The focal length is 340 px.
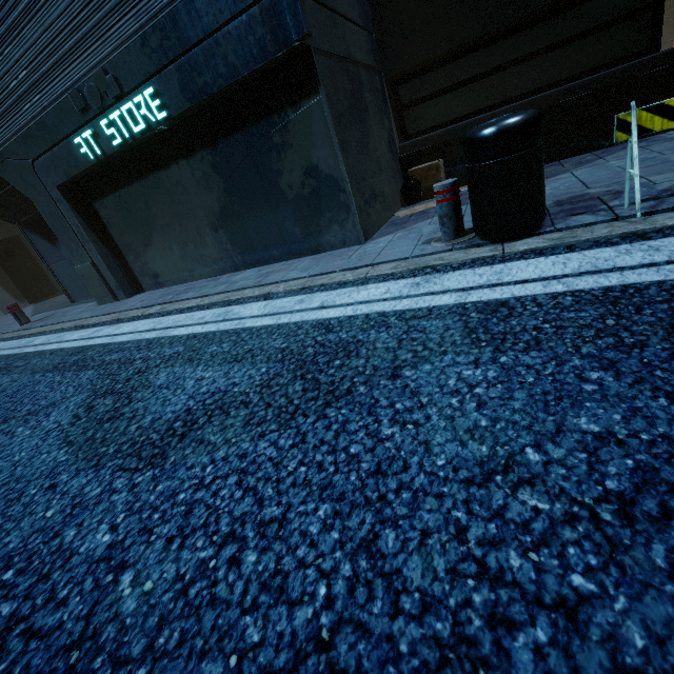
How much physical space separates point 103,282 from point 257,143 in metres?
4.54

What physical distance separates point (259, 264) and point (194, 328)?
198 cm

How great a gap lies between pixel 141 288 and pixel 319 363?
613cm

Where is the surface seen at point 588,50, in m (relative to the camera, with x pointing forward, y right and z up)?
(5.05, 3.76, 4.30)

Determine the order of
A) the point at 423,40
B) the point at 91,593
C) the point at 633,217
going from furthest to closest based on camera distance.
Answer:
the point at 423,40, the point at 633,217, the point at 91,593

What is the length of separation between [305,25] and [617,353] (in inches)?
150

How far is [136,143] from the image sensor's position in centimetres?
493

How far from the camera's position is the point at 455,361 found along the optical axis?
174 centimetres

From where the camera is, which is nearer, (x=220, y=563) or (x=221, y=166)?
(x=220, y=563)

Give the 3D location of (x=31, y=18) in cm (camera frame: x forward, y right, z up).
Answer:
(437, -396, 413)

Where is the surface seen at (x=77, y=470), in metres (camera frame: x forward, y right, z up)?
(1.95, -1.50, -0.77)

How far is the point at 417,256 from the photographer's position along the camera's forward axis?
133 inches

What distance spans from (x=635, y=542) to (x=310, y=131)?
4499 mm

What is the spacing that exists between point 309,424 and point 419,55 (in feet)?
21.0

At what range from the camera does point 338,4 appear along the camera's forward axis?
429 cm

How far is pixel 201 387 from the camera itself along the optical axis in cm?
239

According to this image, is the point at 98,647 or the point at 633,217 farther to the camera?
the point at 633,217

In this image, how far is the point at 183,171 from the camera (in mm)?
4996

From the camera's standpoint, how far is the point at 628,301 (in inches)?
68.1

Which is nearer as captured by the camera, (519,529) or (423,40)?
(519,529)

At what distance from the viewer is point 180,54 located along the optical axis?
12.8 feet

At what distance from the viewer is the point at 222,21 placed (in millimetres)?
3561

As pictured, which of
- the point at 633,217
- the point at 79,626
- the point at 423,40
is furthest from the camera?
the point at 423,40
